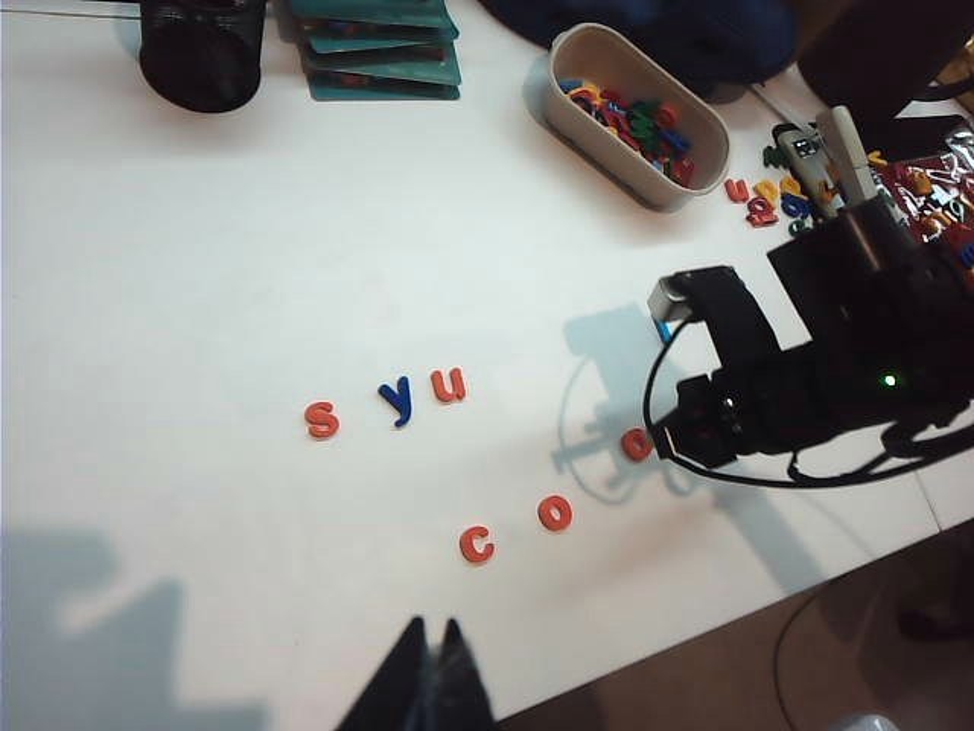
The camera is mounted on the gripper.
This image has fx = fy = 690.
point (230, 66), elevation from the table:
3.1 centimetres
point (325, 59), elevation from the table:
1.5 centimetres
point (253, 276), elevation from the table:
0.0 centimetres
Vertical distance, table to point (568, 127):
1.7 centimetres
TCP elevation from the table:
36.0 centimetres
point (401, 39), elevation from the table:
3.0 centimetres
